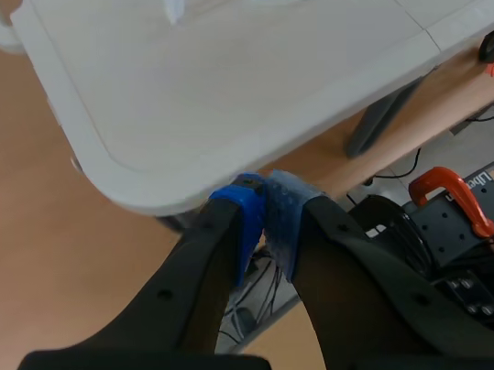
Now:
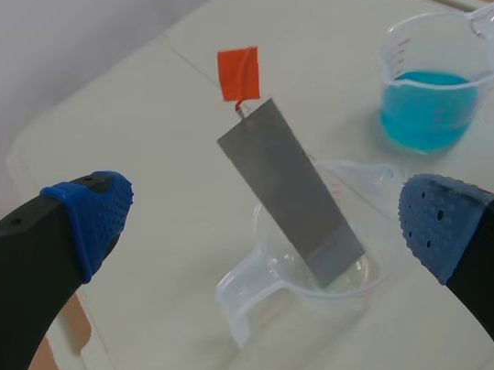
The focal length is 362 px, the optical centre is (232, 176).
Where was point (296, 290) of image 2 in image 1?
out of view
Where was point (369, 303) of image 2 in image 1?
[302, 6]
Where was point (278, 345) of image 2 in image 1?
[209, 28]
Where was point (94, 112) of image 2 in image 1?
out of view
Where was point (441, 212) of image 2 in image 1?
on the gripper
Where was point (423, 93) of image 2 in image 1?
out of view
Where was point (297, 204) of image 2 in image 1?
out of view
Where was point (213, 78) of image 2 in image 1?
out of view
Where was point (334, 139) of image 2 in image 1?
out of view
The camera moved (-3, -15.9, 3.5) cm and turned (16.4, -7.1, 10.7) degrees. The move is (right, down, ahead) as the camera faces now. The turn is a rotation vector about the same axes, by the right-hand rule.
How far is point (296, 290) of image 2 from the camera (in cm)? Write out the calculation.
Same point in image 1: out of view, so can't triangulate
Depth ≈ 29.0 cm
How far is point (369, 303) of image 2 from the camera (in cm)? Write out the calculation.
Same point in image 1: (302, 6)
Lens distortion: small
Corrected for the turn = (302, 6) rotated by (-16.4, 7.1, -10.7) degrees = (319, 104)
Parallax in y = 104 - 303 = -199 px
Pixels from centre = 104 - 176 = -72 px
Depth = (focal length × move down - pixels from centre × move ahead) / parallax = (362 × (-15.9) - (-72) × 3.5) / (-199) = (-5755.8 - (-252)) / (-199) = -5503.8 / (-199) = 27.7 cm
